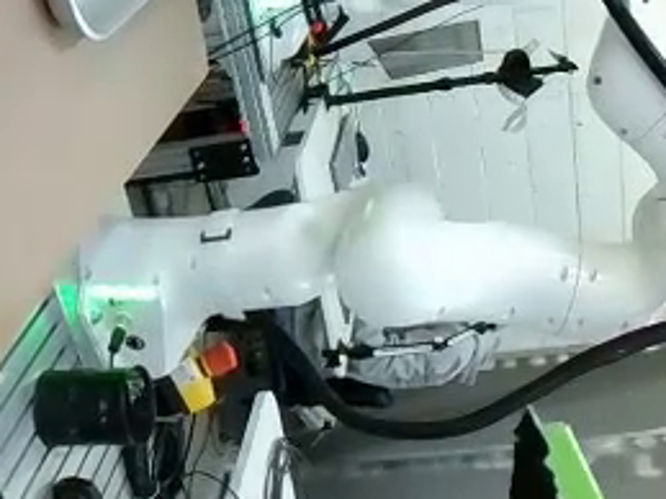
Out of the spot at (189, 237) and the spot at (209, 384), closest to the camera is the spot at (189, 237).
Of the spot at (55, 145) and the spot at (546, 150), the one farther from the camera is the spot at (546, 150).
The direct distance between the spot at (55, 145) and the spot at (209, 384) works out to 0.580 meters.
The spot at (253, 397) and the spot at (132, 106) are 0.639 meters apart.
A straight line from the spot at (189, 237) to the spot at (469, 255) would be 0.301 meters long.
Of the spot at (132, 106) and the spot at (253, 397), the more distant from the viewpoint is the spot at (253, 397).
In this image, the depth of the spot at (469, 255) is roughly 0.912 meters.
